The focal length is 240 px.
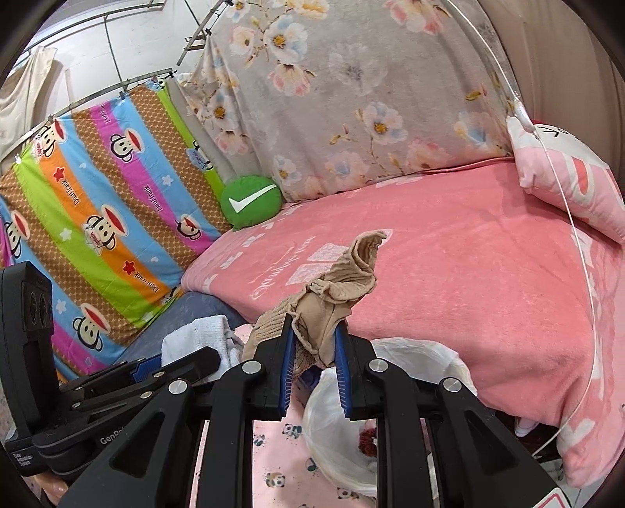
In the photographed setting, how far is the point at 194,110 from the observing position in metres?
1.01

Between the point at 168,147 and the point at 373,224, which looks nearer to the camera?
the point at 373,224

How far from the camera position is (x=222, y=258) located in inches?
41.04

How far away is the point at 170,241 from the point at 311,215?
708 mm

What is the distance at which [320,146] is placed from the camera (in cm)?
94.6

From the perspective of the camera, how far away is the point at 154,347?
2.548ft

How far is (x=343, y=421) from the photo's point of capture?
14.48 inches

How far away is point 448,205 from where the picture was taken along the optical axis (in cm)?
55.7

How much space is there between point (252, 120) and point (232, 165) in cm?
33.2

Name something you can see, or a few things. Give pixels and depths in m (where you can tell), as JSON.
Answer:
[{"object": "bin", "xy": [340, 421]}, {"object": "beige stocking", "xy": [335, 293], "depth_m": 0.106}, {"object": "pale sock", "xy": [203, 340], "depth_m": 0.149}]

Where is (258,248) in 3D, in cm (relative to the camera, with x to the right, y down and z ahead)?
(-22.1, -5.7, 94.1)

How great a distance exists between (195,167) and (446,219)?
1223mm

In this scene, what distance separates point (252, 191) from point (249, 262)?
56.5 centimetres

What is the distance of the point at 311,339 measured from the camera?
0.354 ft

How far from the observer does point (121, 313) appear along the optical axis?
2.759ft

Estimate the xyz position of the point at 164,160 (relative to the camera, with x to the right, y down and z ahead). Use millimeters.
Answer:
(-766, -524, 988)

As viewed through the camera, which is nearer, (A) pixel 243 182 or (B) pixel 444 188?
(B) pixel 444 188
